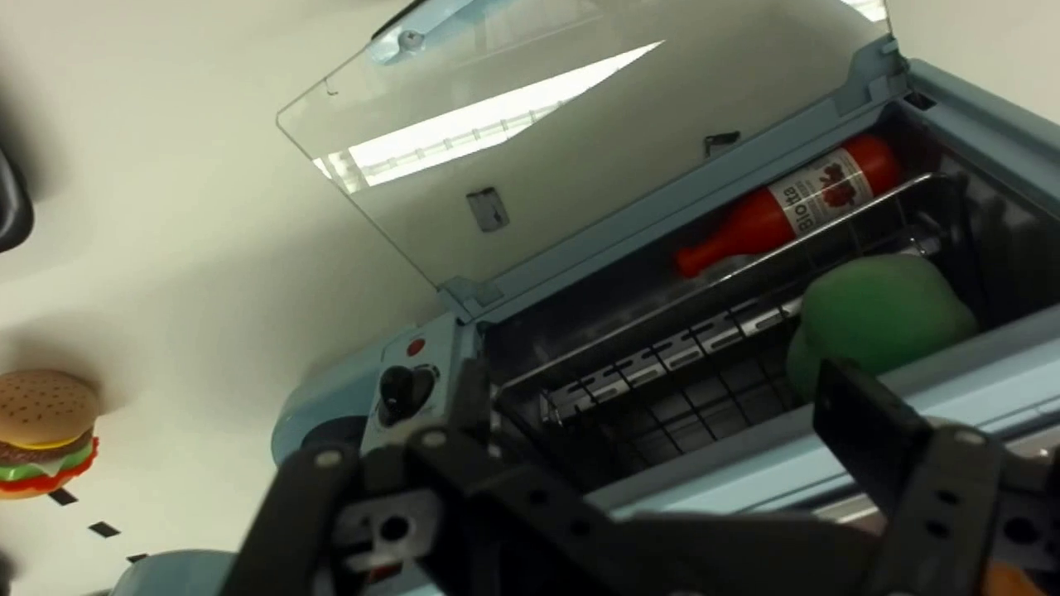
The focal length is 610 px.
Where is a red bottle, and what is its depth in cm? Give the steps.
Pixel: (797, 204)
Edge pixels: (771, 184), (798, 235)
Size in the image = √((798 − 771)² + (235 − 184)²) = 58 px
Real size ≈ 2.9 cm
Depth = focal length × real size / size in the image = 610 × 2.9 / 58 = 30.5 cm
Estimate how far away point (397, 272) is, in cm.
38.3
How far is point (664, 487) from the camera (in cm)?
19.3
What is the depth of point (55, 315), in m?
0.390
